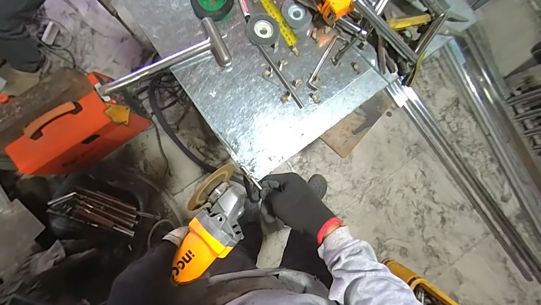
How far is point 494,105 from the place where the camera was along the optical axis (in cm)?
149.8

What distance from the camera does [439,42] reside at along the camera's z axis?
517 millimetres

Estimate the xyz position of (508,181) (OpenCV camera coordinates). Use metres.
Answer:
(1.442, 0.172, 1.480)

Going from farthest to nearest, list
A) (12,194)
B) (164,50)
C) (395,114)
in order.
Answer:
1. (395,114)
2. (12,194)
3. (164,50)

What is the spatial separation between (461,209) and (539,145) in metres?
0.57

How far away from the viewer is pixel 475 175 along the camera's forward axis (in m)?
1.47

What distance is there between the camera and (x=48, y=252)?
848 millimetres

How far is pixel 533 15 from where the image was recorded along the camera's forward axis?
61.31 inches

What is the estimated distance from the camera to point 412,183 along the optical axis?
4.688 feet

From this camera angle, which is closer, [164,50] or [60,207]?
[164,50]

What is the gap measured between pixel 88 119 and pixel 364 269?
1.10m

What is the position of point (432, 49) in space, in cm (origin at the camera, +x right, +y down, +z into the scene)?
(34.6, -22.1, 52.0)

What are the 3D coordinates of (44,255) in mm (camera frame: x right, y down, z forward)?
(-786, 359, 847)

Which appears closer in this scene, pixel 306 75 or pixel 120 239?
pixel 306 75

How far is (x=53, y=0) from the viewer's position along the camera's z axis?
4.674 ft

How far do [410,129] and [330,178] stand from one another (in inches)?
22.04

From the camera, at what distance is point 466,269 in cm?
142.8

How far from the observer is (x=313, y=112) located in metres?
0.49

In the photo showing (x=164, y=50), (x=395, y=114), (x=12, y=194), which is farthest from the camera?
(x=395, y=114)

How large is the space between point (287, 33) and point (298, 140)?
0.715 feet

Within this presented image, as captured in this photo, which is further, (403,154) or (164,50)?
(403,154)

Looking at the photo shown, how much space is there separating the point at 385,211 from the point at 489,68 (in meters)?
1.11

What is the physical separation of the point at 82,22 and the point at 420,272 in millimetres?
2398
